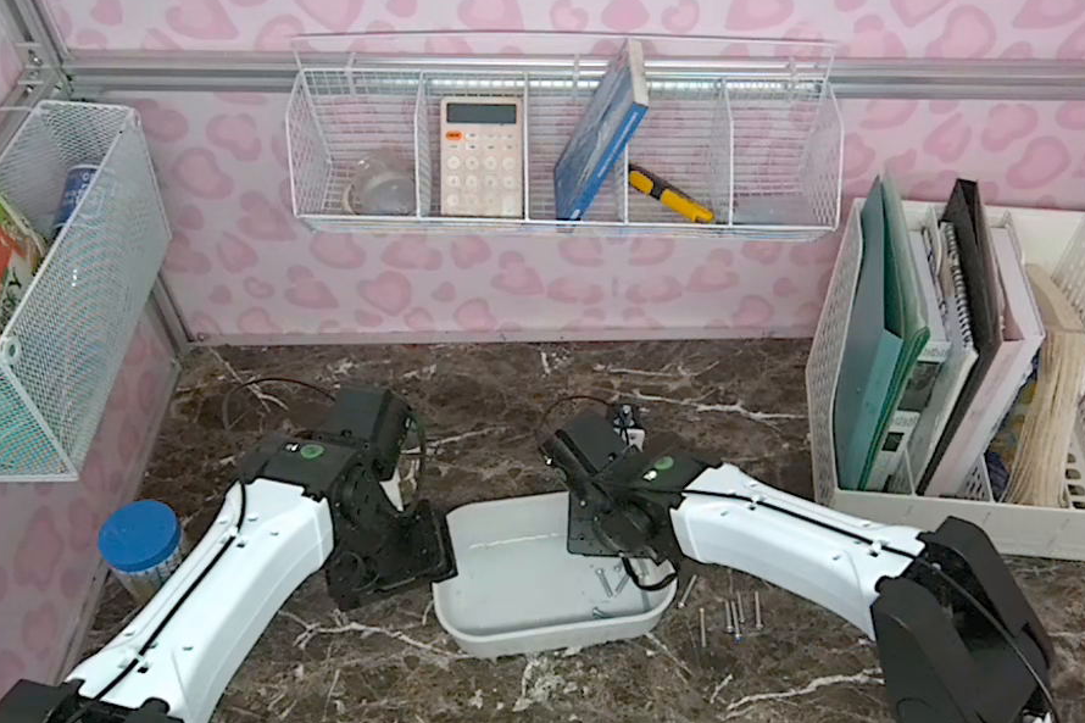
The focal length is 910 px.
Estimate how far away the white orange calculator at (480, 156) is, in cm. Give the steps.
Actual span ~ 12.5 cm
Edges: (480, 96), (480, 217)
Apparent span = 217 - 96 = 121 px
Distance = focal length * actual span / apparent span = 910 * 12.5 / 121 = 94.0 cm
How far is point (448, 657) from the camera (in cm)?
94.4
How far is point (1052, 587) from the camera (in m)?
0.990
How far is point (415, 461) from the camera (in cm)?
111.0
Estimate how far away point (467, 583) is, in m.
1.000
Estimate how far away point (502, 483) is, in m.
1.085
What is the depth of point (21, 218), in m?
0.834
